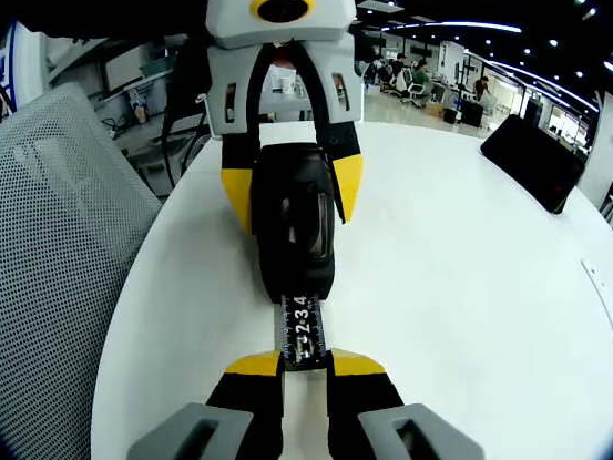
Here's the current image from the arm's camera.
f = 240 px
Input: Where in the image do you see a black tape measure, and how far from the camera (in m)? Answer in JSON.
Output: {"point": [292, 217], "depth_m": 0.120}
Input: How far would I have to move to get from point column 290, row 416 to point column 225, row 228 in a straight line (m)? Answer in JSON.
Output: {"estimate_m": 0.166}
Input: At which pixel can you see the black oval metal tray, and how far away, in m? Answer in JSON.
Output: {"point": null, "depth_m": null}
